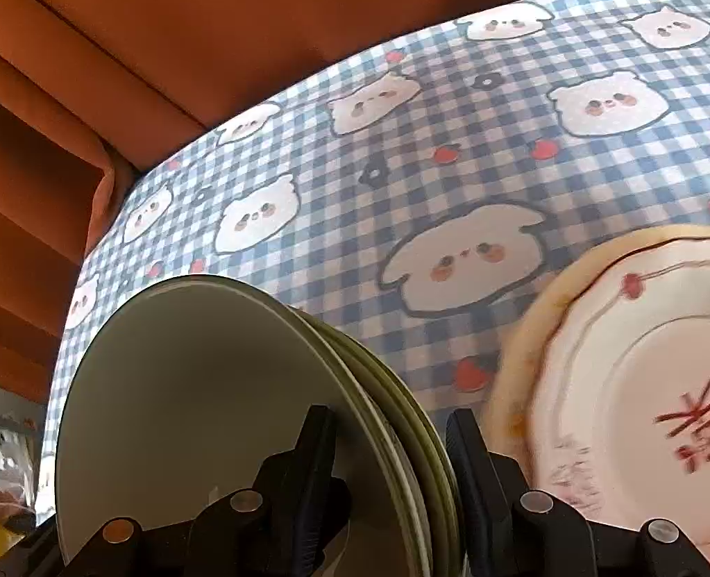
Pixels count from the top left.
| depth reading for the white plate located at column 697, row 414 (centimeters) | 15 |
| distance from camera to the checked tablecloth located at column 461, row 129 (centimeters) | 34 |
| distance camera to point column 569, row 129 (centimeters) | 29 |
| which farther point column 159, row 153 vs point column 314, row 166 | point column 159, row 153 |
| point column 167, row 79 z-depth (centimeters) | 47 |
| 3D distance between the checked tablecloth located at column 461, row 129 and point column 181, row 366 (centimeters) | 31 |
